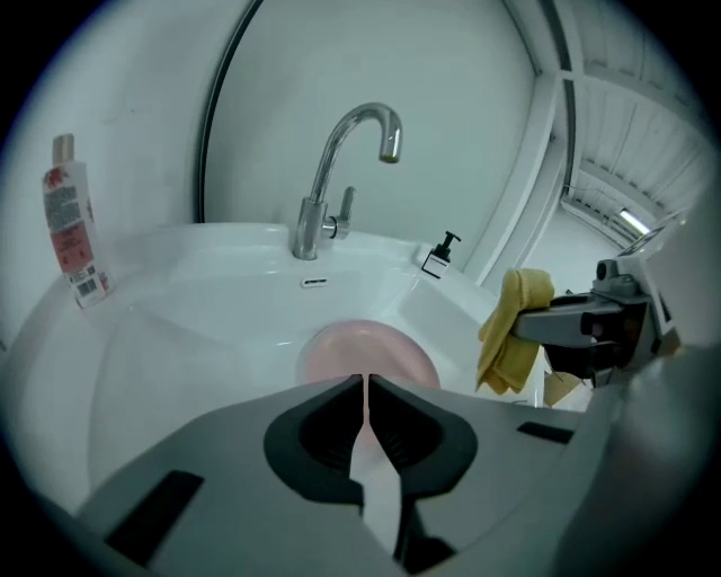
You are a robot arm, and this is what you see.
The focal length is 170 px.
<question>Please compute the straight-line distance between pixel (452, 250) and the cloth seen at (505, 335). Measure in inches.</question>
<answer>41.0 in</answer>
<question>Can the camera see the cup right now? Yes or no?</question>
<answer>no</answer>
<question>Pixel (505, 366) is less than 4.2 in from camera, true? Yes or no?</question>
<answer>no</answer>
